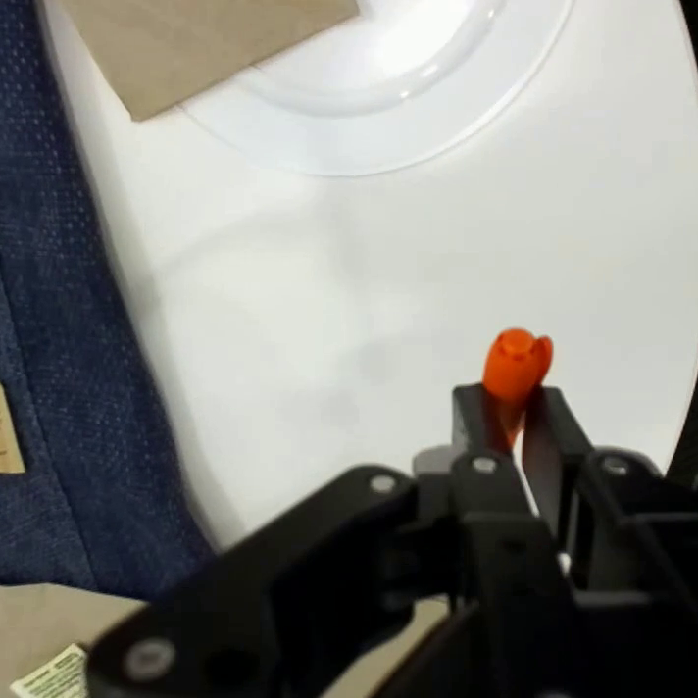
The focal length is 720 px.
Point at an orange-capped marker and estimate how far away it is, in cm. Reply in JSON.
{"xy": [520, 356], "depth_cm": 15.5}
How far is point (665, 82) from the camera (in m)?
0.277
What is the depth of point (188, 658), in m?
0.083
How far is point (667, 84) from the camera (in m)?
0.277
